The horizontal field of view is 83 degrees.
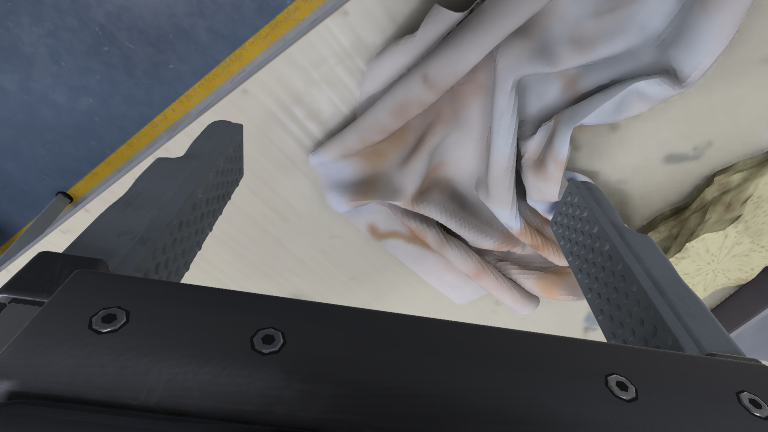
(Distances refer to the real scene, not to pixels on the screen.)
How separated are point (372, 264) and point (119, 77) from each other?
116.9 centimetres

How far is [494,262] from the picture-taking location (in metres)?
0.287

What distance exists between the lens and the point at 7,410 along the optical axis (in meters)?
0.046

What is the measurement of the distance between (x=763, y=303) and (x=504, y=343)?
1.041 ft

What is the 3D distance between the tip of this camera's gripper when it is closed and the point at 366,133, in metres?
0.072

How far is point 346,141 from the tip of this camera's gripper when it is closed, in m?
0.080

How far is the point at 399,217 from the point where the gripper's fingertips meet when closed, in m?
0.112

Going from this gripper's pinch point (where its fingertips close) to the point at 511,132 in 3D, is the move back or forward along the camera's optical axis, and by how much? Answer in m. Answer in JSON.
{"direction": "forward", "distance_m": 0.053}

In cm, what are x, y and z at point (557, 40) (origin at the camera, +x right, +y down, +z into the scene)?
(7.5, -7.6, 18.9)

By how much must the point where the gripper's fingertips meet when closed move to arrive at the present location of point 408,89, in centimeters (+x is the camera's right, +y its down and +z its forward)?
(0.4, -4.4, 4.6)

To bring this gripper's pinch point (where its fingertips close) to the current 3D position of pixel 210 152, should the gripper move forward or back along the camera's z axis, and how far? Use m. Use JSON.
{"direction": "back", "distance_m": 0.029}

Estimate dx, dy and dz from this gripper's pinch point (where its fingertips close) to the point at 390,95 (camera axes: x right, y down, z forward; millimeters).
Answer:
(-5, -43, 52)

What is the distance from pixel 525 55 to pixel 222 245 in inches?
9.01

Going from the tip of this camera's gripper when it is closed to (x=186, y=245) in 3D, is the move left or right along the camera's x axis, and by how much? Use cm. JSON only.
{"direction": "left", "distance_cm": 5.6}

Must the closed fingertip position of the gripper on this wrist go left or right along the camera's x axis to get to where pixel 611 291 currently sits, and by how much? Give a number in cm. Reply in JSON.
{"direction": "right", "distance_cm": 5.3}

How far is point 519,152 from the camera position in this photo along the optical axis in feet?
0.767

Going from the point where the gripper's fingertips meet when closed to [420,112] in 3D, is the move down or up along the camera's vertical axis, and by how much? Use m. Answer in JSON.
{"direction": "up", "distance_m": 0.035}

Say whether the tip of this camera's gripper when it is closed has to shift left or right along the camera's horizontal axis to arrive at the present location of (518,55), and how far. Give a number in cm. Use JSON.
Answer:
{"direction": "right", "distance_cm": 4.9}

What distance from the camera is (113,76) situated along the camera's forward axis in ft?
3.804

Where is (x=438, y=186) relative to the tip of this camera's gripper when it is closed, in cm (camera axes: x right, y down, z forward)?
(2.4, -0.3, 9.8)
